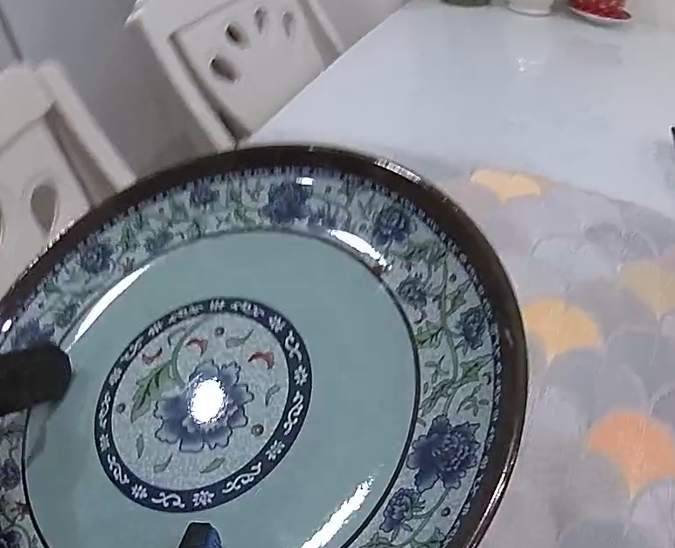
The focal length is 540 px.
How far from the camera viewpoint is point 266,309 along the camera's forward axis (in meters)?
0.139

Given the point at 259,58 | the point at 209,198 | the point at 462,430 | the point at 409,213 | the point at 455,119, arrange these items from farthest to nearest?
the point at 259,58 → the point at 455,119 → the point at 209,198 → the point at 409,213 → the point at 462,430

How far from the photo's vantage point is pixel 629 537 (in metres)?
0.192

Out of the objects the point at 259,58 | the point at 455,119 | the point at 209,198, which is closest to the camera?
the point at 209,198

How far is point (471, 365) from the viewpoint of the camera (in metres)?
0.108

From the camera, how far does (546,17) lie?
758mm

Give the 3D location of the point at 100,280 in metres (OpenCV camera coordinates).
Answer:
(-0.078, -0.001, 0.166)

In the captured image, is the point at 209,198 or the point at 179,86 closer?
the point at 209,198

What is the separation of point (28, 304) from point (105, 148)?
41.1 cm

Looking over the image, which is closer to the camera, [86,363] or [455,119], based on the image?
[86,363]

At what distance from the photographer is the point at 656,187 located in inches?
15.21

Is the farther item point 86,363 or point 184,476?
point 86,363

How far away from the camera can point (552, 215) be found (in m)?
0.358

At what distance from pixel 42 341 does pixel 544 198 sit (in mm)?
337

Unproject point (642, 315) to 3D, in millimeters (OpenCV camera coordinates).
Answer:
(182, 16, 283)

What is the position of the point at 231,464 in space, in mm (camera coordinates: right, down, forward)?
(-25, 44, 117)

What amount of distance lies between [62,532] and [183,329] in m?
0.066

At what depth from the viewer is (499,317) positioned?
0.110m

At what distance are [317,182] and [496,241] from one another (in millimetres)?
221

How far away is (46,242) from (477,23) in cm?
66.5

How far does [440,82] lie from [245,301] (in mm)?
506

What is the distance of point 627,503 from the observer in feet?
0.670

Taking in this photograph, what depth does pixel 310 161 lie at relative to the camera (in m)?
0.155
